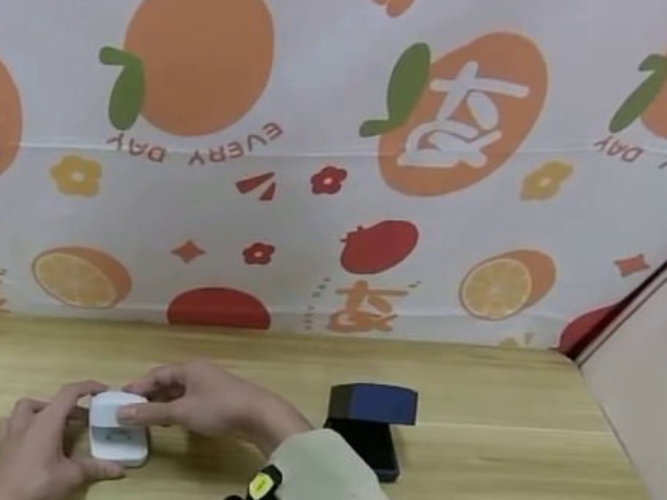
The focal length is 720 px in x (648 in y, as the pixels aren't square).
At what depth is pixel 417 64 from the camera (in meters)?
0.595

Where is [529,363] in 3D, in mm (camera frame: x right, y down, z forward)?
(217, 146, 884)

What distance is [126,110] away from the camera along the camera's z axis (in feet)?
1.833

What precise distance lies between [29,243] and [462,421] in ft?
1.587

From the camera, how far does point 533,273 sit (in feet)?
2.705

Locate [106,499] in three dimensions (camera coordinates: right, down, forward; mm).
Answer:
(-187, 233, 563)

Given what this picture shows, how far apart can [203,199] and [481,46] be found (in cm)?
24.3

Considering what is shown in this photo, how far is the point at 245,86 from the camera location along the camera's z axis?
57.1 centimetres

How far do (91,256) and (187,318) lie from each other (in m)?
0.145

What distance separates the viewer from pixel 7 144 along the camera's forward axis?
55.5 cm

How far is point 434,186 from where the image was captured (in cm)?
69.9

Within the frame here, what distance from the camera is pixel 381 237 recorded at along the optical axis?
2.395 ft

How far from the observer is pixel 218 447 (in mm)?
642

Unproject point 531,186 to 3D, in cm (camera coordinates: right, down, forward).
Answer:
(16.9, -5.7, 72.8)

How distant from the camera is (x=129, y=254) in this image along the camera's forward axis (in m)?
0.672

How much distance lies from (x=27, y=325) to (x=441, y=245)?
433 mm
